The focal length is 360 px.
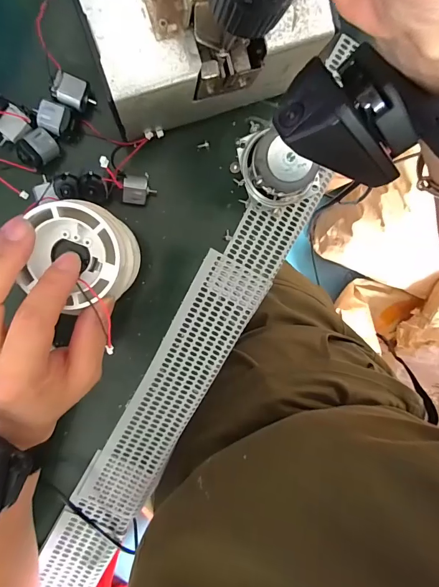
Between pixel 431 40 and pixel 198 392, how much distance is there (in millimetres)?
247

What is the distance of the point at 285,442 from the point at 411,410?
22.7 centimetres

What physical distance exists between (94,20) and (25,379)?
0.175 meters

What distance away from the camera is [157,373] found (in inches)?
11.04

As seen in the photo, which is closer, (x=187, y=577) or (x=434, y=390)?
(x=187, y=577)

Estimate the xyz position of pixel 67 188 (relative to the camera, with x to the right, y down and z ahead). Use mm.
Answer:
(-99, -68, 233)

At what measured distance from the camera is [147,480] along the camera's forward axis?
11.23 inches

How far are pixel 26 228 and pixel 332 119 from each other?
0.471 ft

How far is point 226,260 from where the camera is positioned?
279mm

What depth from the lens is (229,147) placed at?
0.270m

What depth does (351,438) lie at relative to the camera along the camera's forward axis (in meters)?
0.220

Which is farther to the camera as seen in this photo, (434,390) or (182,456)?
(434,390)

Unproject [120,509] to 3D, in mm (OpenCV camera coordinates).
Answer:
(-82, 179, 286)

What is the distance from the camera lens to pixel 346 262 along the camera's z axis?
937mm

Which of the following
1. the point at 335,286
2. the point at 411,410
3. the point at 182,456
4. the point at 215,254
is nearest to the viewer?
the point at 215,254

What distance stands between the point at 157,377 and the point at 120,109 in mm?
186

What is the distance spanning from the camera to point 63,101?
23.9cm

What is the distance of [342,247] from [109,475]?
0.793 metres

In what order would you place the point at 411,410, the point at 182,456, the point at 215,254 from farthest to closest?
the point at 411,410
the point at 182,456
the point at 215,254

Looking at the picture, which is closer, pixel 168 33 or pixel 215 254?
pixel 168 33

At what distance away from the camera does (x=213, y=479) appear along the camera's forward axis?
0.240m

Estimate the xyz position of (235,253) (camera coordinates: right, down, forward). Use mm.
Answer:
(12, -30, 280)

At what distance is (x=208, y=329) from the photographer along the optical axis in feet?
0.929
